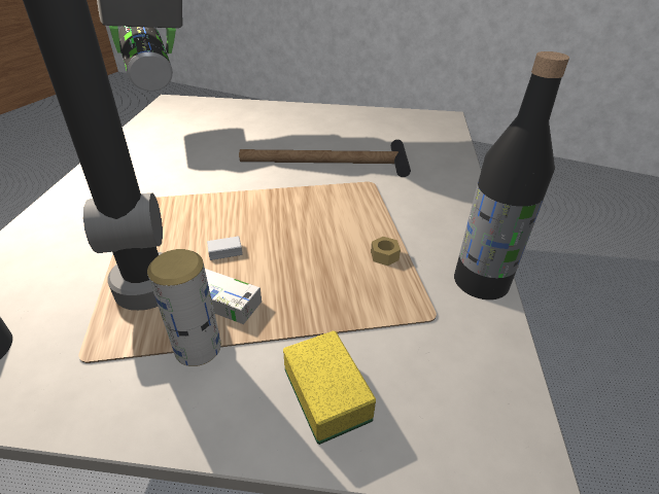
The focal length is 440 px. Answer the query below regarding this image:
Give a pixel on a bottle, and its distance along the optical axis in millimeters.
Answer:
(511, 188), 483 millimeters

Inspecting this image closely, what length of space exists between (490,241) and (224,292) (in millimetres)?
333

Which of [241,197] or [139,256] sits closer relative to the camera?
[139,256]

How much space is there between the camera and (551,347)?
1696 millimetres

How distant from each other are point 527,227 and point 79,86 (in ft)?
1.628

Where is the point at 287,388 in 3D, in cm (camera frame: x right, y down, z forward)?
(-4.6, 15.5, 47.8)

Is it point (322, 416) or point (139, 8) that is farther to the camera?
point (139, 8)

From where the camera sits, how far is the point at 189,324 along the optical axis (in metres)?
0.449

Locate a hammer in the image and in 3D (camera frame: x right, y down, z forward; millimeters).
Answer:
(333,156), at (7, -177, 860)

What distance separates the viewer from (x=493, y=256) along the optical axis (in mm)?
542

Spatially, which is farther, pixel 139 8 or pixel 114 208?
pixel 139 8

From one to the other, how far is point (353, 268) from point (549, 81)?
331 mm

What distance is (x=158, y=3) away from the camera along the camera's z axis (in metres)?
0.701

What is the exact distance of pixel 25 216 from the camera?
722 millimetres

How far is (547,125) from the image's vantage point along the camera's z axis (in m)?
0.459

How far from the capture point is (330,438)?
0.431 meters

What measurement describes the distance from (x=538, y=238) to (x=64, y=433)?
2.250 meters

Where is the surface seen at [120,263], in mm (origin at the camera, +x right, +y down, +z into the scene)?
(-253, 21, 533)

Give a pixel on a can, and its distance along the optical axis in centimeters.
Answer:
[145,58], 72.6 centimeters

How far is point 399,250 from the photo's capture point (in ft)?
2.066
